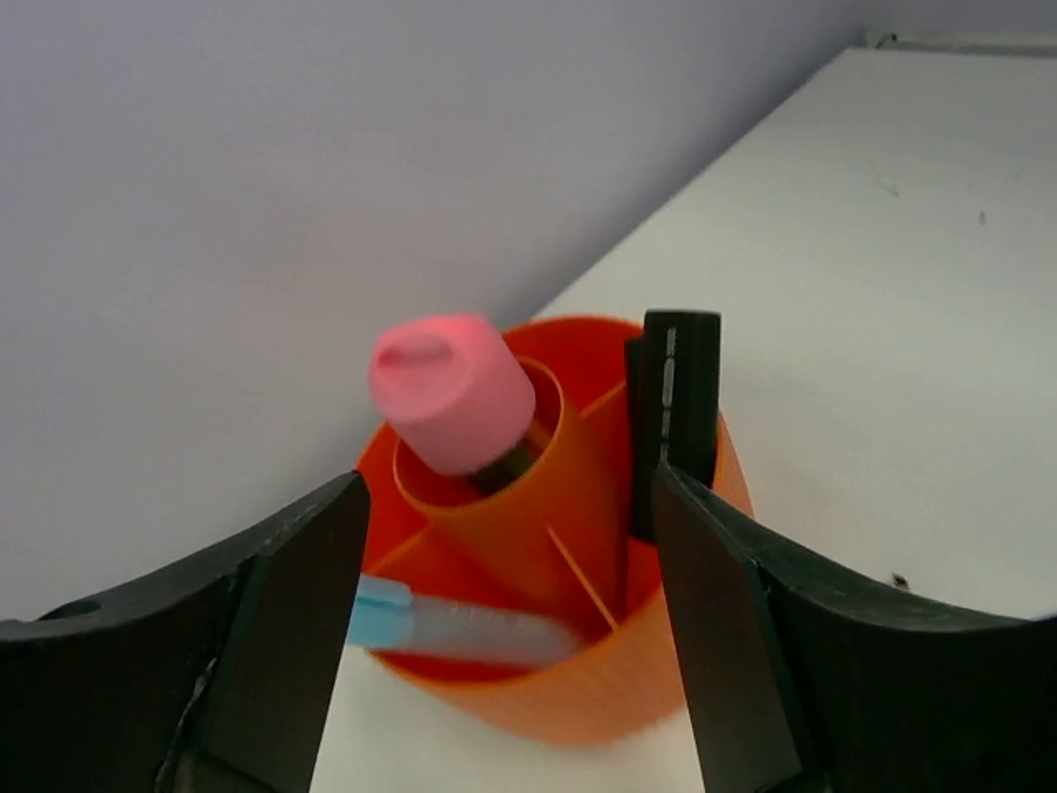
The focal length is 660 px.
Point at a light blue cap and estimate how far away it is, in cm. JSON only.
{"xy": [380, 626], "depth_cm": 19.0}
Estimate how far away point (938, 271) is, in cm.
31.6
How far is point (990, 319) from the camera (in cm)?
28.8
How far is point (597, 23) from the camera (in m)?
0.397
